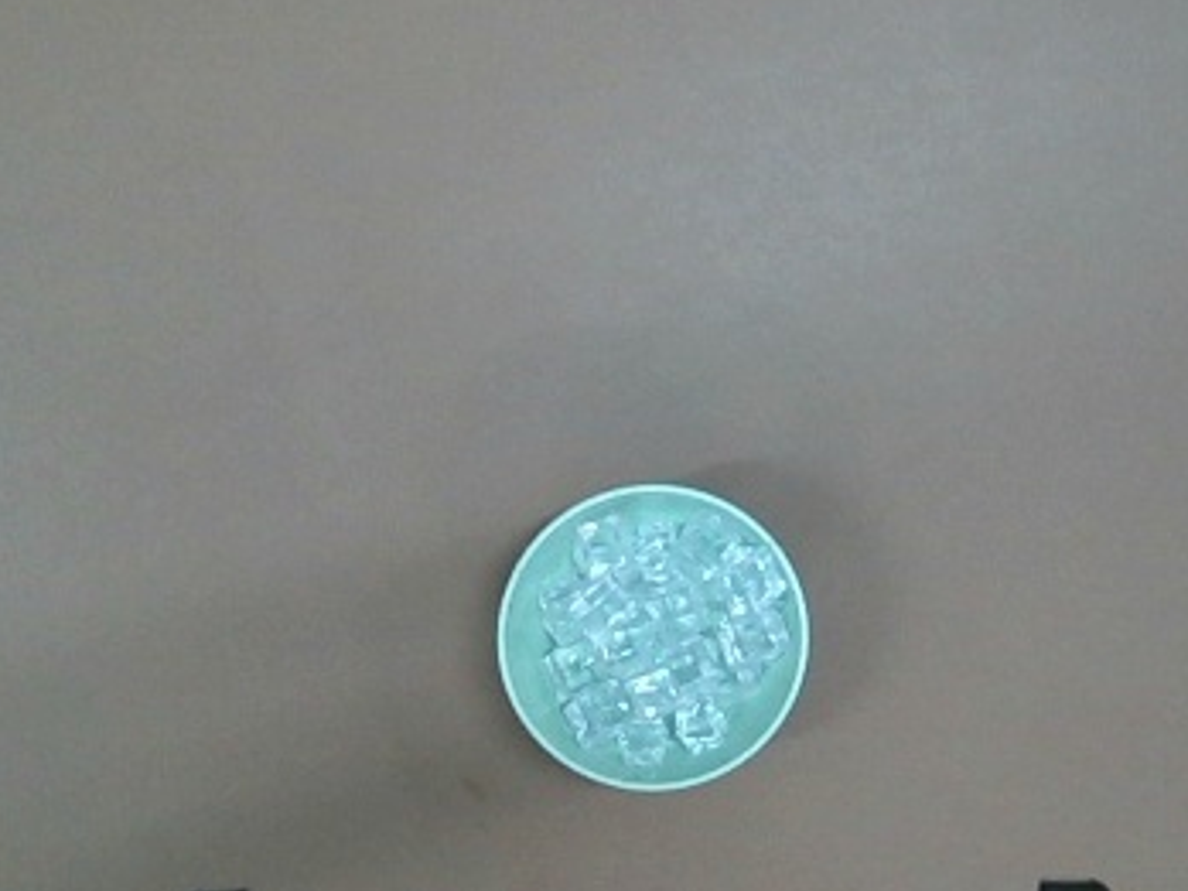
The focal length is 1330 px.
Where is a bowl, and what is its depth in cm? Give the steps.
Location: (534, 691)
Edges: (496, 638), (810, 638)
Apparent size = 810 - 496 = 314 px
True size ≈ 13.8 cm
Distance = focal length · true size / apparent size = 1330 · 13.8 / 314 = 58.5 cm
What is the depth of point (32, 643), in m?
0.610
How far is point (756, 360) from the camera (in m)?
0.620
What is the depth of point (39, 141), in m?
0.597
